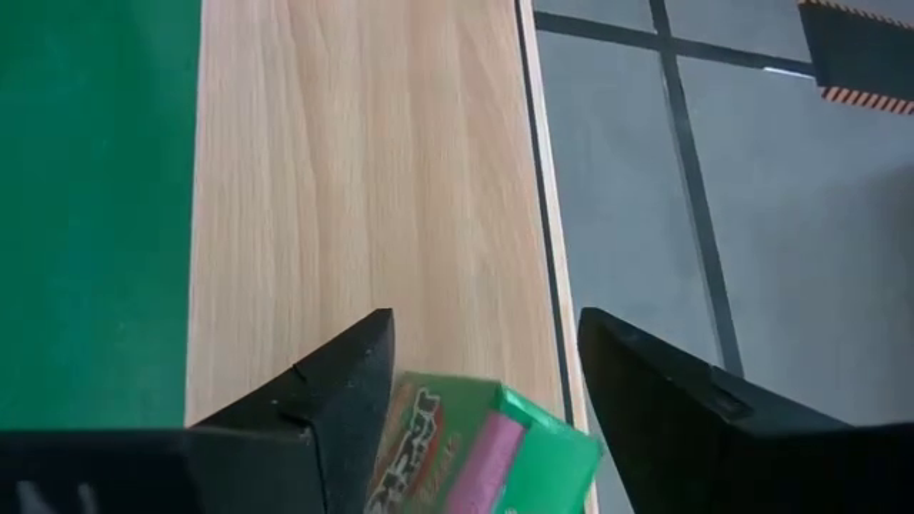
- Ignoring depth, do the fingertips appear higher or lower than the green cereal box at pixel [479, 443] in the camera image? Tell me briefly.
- The fingertips are higher in the camera image.
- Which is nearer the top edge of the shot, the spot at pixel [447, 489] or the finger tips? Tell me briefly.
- The finger tips are closer to the top edge than the spot at pixel [447, 489].
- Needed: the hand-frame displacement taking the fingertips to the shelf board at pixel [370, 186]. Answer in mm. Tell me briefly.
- Roughly 57 mm left, 1 mm up and 156 mm forward.
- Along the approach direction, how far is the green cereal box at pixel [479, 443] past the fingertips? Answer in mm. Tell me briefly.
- About 9 mm along the axis.
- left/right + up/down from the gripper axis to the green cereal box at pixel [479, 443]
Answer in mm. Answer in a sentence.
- To line the gripper up with the green cereal box at pixel [479, 443] in its own frame, it should move 4 mm left and 41 mm down.
